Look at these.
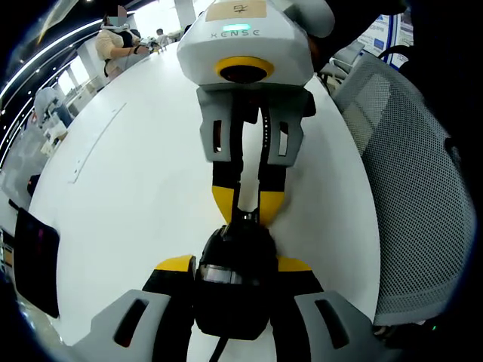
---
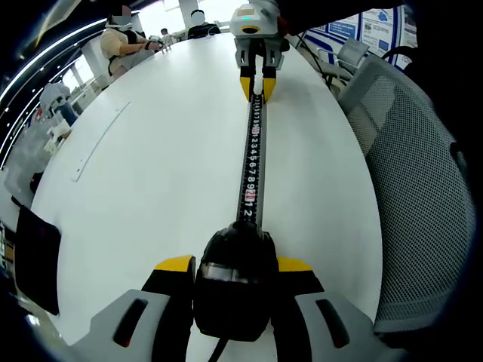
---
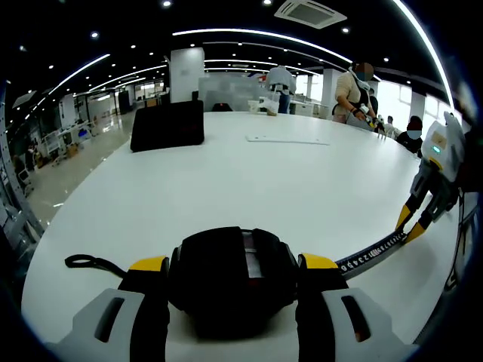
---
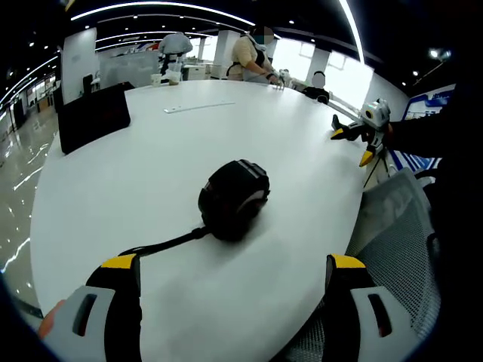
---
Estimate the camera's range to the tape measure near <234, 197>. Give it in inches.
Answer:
6.0 inches
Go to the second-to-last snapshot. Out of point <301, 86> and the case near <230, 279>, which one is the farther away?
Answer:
Point <301, 86>
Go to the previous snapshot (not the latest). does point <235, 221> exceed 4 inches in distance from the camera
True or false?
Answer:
True
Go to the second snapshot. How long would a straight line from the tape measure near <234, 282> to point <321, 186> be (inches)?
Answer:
6.5 inches
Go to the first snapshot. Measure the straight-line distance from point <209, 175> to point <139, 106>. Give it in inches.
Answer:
13.5 inches
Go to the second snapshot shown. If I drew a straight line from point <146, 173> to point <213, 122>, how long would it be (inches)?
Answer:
5.6 inches
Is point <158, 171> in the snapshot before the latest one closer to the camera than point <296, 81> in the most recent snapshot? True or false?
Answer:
True
